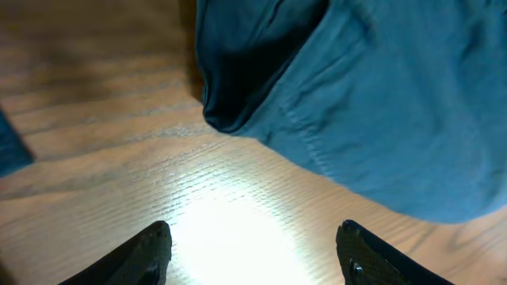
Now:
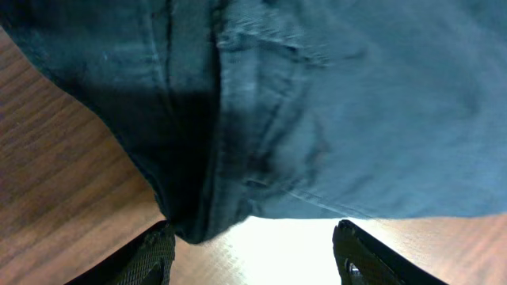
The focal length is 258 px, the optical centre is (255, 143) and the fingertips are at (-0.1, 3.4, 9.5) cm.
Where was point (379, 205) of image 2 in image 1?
[346, 173]
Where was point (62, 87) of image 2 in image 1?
out of view
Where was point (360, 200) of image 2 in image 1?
[338, 161]
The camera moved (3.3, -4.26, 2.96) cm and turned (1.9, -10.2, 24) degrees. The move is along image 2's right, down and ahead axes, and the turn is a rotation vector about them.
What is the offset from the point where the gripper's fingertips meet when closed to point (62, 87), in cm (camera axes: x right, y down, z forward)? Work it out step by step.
Match in image 1: out of view, so can't triangulate
Estimated depth ≈ 12.3 cm
Right of the camera = (x - centre x) * depth / focal length = (62 - 255) * 12.3 / 258 = -9.2 cm
Down from the camera = (y - centre y) * depth / focal length = (87 - 143) * 12.3 / 258 = -2.7 cm
Offset = (right, down, depth) - fingertips = (-9.2, -2.7, 12.3) - (-0.1, 3.4, 9.5) = (-9.1, -6.1, 2.8) cm
Is that point where the fingertips would close? no
